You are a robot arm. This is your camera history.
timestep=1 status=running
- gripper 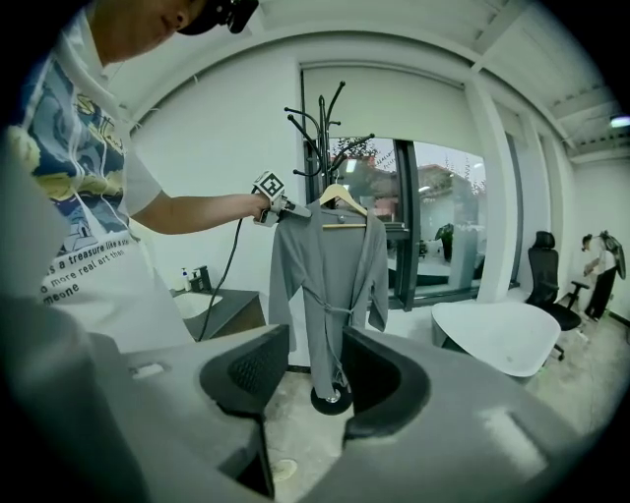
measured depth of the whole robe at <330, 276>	56.7 cm
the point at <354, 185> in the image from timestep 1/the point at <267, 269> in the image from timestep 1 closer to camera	The point at <267, 269> in the image from timestep 1
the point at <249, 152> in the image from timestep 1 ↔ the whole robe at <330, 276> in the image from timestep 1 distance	85.7 cm
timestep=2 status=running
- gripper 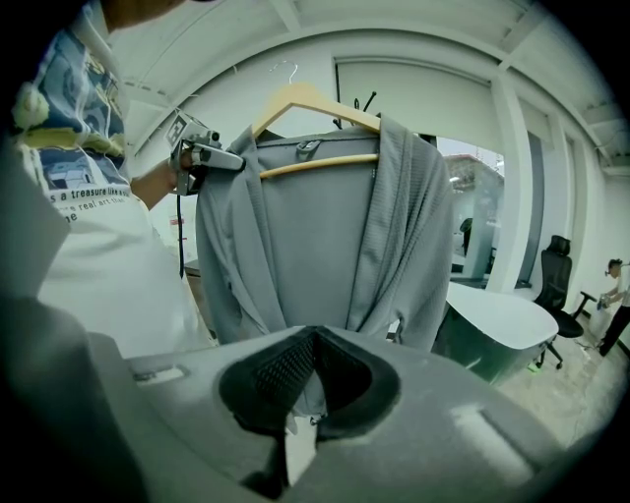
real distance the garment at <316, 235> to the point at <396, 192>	12.8 cm
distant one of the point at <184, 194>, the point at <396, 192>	The point at <184, 194>
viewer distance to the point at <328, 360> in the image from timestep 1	60.9 cm
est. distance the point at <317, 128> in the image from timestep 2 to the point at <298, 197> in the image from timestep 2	101.8 cm
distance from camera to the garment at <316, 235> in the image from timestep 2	21.4 cm
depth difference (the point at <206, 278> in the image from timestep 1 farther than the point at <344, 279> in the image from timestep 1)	26.0 cm
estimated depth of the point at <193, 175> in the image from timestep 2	21.6 cm
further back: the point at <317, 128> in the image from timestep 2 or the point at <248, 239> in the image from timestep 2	The point at <317, 128> in the image from timestep 2
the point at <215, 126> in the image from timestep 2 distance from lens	101.1 cm
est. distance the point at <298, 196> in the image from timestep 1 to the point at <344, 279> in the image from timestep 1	50.9 cm
